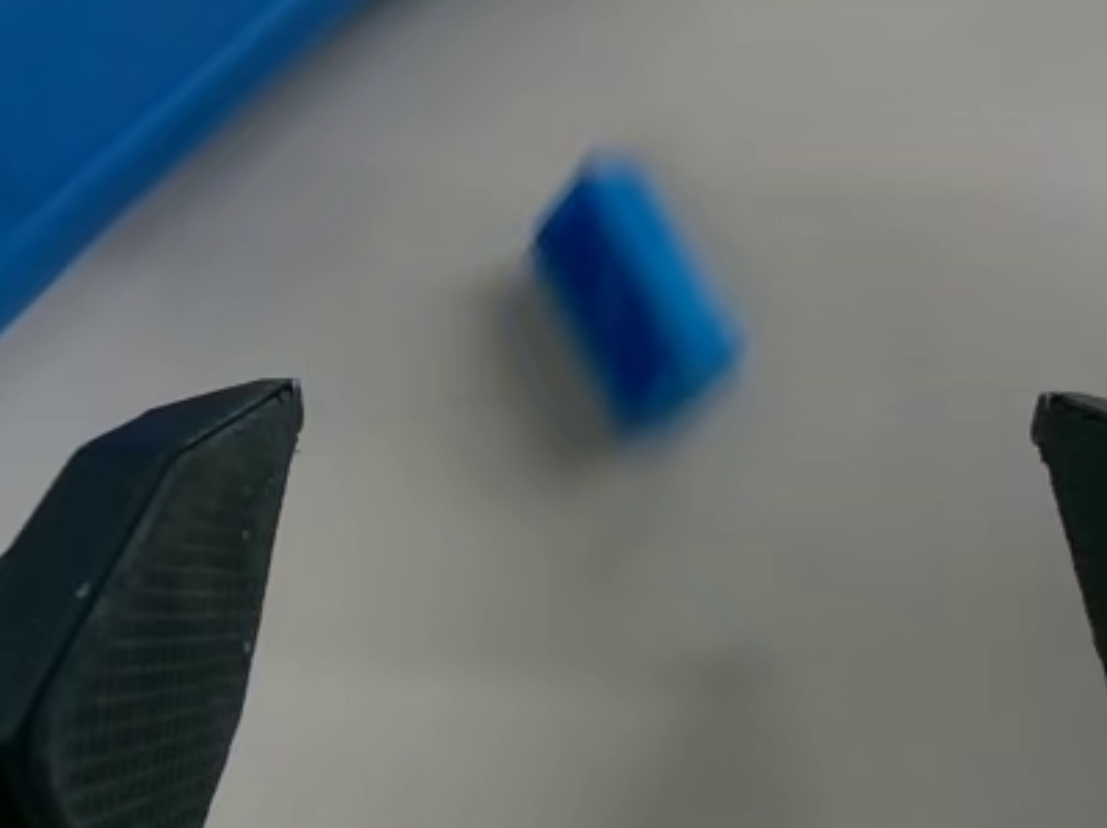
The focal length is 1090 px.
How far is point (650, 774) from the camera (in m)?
0.097
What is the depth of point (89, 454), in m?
0.075
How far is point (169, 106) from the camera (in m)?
0.133
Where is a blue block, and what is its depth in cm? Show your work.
Position in the image: (639, 296)
Edge pixels: (568, 185), (691, 408)
Span in the image = sqrt((691 - 568)**2 + (408 - 185)**2) = 255 px
Actual span ~ 3.4 cm
Distance = focal length * actual span / span in the image = 1090 * 3.4 / 255 = 14.5 cm
